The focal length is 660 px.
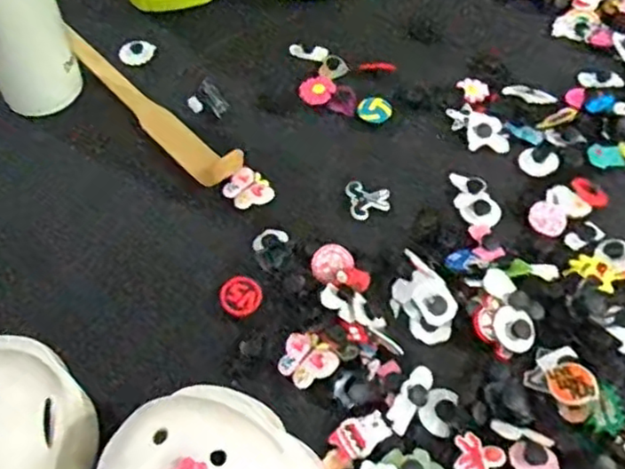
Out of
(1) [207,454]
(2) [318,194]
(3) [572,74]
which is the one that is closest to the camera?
(1) [207,454]

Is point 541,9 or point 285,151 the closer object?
point 285,151

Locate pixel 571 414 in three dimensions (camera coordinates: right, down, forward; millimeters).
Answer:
(135, 94, 369)

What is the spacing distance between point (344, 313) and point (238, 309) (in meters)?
0.066

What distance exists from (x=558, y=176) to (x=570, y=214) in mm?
33

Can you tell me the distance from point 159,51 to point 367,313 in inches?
11.46

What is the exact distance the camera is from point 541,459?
35.4 cm

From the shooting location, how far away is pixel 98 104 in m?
0.477

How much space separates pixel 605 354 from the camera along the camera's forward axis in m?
0.393

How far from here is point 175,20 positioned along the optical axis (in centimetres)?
54.7

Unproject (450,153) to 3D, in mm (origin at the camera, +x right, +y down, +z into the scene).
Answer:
(98, -59, 479)

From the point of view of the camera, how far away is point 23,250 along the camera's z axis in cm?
45.1

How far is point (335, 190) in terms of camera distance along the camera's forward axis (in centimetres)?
45.3

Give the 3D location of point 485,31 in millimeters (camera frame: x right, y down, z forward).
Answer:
(145, -172, 562)

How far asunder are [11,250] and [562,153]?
15.51 inches

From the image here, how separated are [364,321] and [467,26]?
30.6 cm

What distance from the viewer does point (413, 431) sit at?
367 mm

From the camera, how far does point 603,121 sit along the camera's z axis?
1.595 ft

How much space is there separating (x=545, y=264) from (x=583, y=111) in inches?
5.35

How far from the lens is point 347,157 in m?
0.474

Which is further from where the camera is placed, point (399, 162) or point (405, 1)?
point (405, 1)

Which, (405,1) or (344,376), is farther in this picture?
(405,1)

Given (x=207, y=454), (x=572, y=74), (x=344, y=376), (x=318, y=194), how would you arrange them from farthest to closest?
(x=572, y=74) → (x=318, y=194) → (x=344, y=376) → (x=207, y=454)
